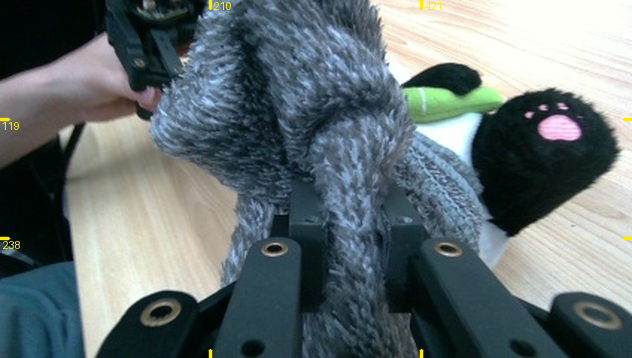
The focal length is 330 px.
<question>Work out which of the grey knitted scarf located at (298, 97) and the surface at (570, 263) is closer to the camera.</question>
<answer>The closer one is the grey knitted scarf located at (298, 97).</answer>
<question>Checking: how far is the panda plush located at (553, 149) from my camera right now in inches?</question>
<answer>The depth is 4.9 in.</answer>
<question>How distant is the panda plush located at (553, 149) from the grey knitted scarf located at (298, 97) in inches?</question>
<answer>Roughly 4.2 in in a straight line.</answer>
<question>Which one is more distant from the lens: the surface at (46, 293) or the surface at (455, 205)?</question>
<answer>It's the surface at (46, 293).</answer>
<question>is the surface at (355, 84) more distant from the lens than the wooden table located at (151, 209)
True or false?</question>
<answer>false</answer>
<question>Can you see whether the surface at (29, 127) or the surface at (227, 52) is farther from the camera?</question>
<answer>the surface at (29, 127)</answer>
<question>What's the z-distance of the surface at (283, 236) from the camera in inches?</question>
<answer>Depth: 3.2 in.</answer>
